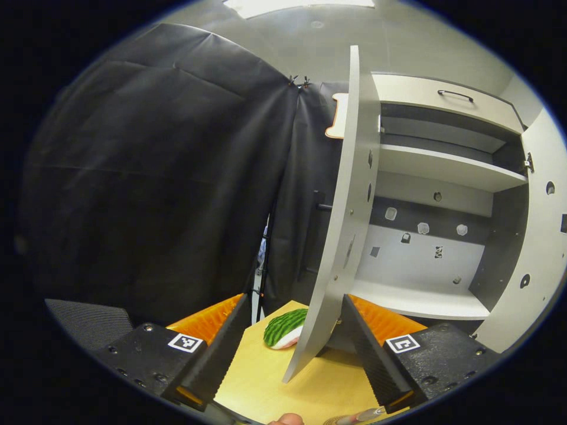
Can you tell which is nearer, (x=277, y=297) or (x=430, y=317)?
(x=430, y=317)

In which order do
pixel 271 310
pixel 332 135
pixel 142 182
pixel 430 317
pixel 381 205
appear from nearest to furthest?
pixel 430 317 → pixel 142 182 → pixel 381 205 → pixel 332 135 → pixel 271 310

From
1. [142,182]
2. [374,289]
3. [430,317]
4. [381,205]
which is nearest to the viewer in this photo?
[430,317]

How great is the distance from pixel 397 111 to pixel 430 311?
647mm

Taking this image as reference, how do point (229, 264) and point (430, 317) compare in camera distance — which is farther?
point (229, 264)

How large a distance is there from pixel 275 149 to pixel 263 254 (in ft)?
1.93

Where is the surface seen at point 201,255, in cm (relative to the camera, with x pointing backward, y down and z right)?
(-58.3, 16.2, -27.9)

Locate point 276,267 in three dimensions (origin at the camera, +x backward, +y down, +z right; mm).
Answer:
(-903, 308, -40)

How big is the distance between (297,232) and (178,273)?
578mm

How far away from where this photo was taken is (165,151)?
1.393 feet

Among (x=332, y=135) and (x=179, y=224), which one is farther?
(x=332, y=135)

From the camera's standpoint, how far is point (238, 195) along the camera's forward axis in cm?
70.2

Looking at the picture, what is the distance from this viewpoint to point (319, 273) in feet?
0.69

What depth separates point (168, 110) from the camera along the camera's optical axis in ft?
1.28

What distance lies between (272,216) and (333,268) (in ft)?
2.36

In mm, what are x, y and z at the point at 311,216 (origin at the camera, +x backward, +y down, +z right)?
(-892, 24, 133)

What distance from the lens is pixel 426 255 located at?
52.4 centimetres

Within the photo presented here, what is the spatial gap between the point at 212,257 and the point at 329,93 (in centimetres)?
110.7

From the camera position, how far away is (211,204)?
23.46 inches

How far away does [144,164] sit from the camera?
384 millimetres

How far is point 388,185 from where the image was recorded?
0.63 metres

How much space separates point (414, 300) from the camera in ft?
1.29

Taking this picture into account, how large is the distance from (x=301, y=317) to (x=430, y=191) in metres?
0.70
